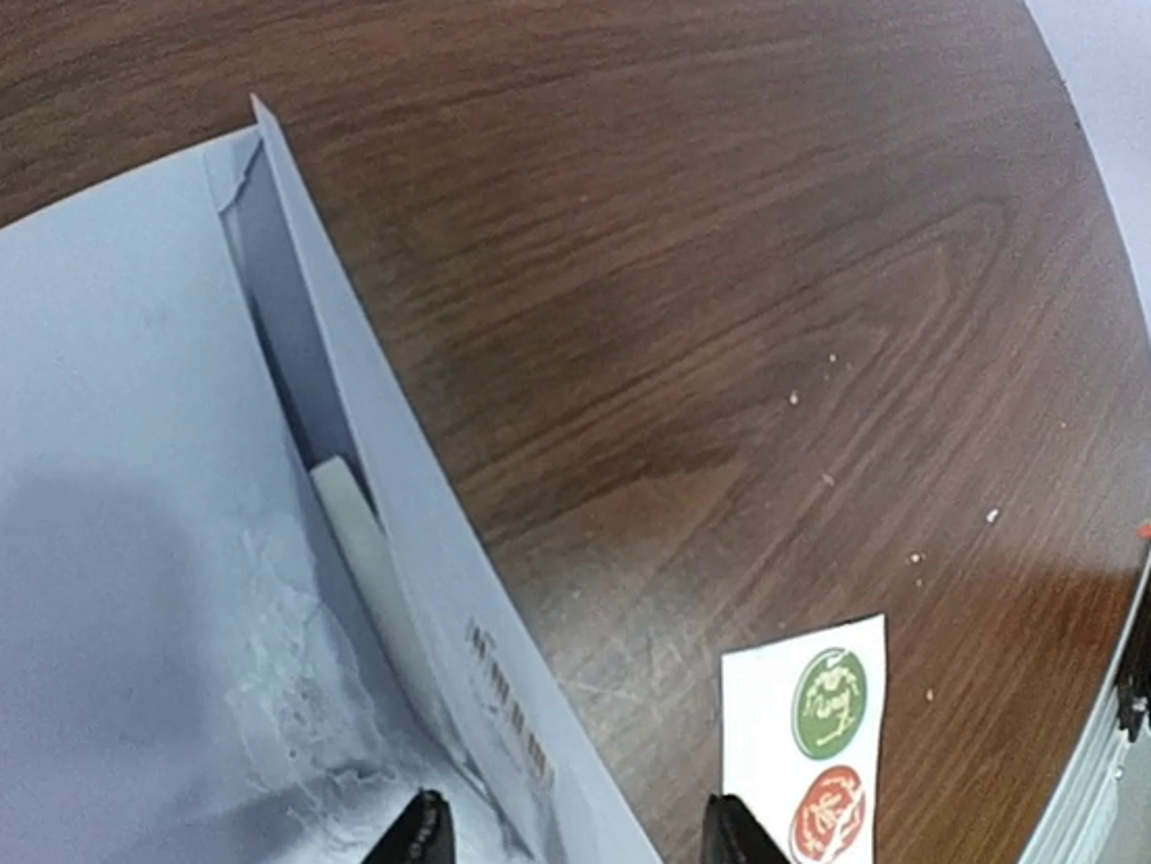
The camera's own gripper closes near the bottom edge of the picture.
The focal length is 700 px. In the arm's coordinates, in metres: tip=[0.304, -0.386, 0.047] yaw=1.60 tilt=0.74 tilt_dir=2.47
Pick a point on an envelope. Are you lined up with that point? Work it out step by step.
Envelope: pixel (147, 693)
Going straight down, the gripper lands at: (471, 758)
Offset right in the picture ≈ -0.060 m
Offset up in the picture ≈ 0.015 m
Picture right, in the arm's axes = (cos(yaw), sin(yaw)) = (cos(1.60), sin(1.60)) = (-0.029, 1.000)
Picture up, in the arm's axes = (-sin(yaw), cos(yaw)) = (-1.000, -0.029)
Move = offset right · picture right + offset up · picture up = -0.060 · (-0.029, 1.000) + 0.015 · (-1.000, -0.029) = (-0.013, -0.060) m
Goal = tip + move = (0.304, -0.386) + (-0.013, -0.060) = (0.291, -0.446) m
Length of the move = √((-0.013)² + (-0.060)²) = 0.061 m
Lined up (within 0.02 m)? 0.061 ≥ 0.02, so no
